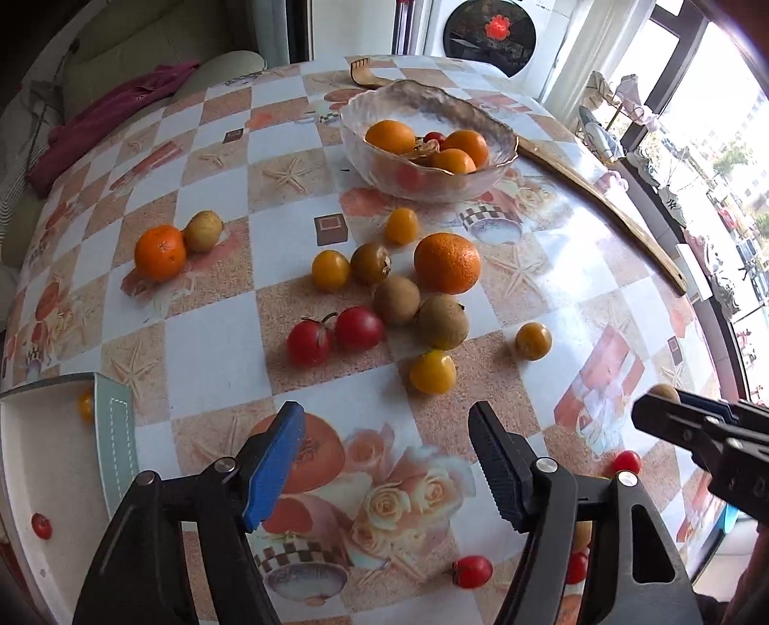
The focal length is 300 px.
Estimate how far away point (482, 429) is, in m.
0.098
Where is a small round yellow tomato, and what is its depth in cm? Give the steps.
Position in the image: (433, 372)
Edge pixels: (410, 372), (455, 372)
Span in pixels = 455 − 410 = 45 px
True span ≈ 2.2 cm
Depth = focal length × true span ÷ span in pixels = 300 × 2.2 ÷ 45 = 14.7 cm
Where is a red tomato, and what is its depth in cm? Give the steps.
Position in the image: (359, 331)
Edge pixels: (341, 312), (374, 345)
Span in pixels = √((374 − 341)² + (345 − 312)²) = 47 px
True span ≈ 2.3 cm
Depth = focal length × true span ÷ span in pixels = 300 × 2.3 ÷ 47 = 14.7 cm
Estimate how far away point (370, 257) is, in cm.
15.4
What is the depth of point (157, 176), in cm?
19.6
